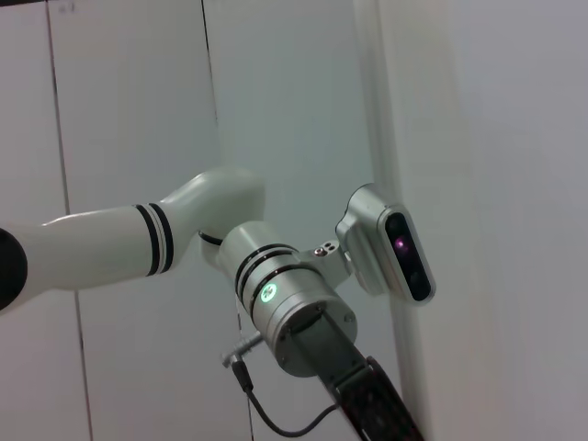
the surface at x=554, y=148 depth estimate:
66 centimetres
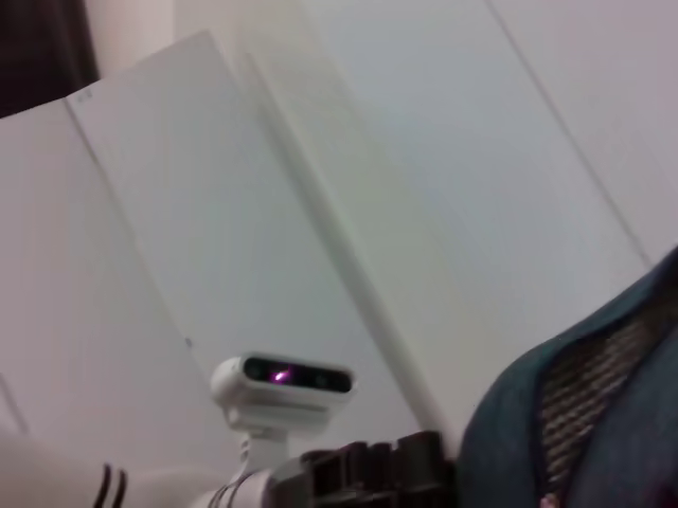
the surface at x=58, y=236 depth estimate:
143 centimetres
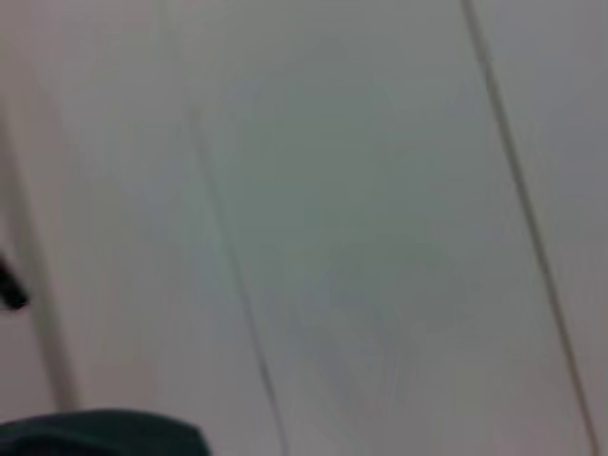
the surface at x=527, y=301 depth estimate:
43 centimetres
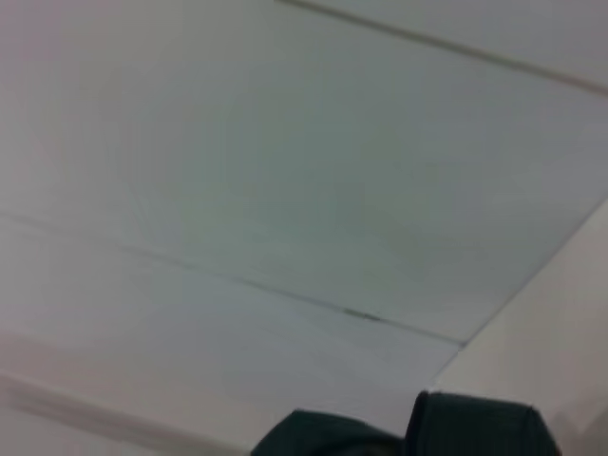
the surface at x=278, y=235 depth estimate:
60 centimetres
